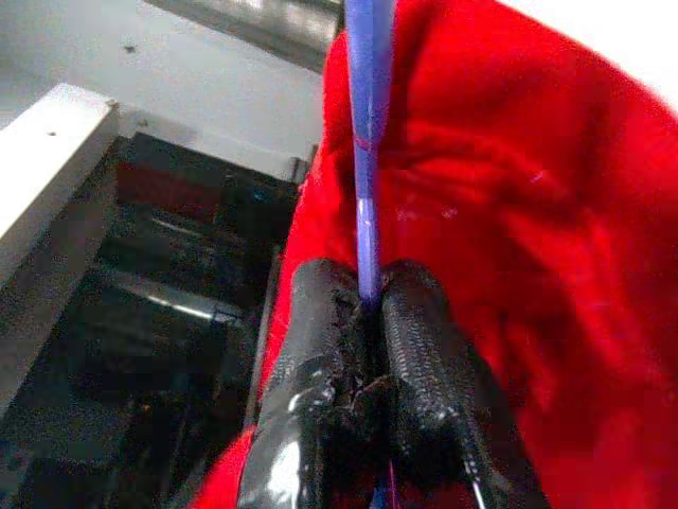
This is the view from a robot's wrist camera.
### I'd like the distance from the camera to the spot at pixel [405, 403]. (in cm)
6.0 cm

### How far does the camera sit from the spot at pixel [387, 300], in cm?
7.9 cm

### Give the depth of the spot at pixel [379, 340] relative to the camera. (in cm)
7.5 cm

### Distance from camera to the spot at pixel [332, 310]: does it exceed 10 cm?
No

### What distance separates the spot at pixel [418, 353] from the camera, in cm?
6.4 cm

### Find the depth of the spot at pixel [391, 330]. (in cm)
7.0 cm

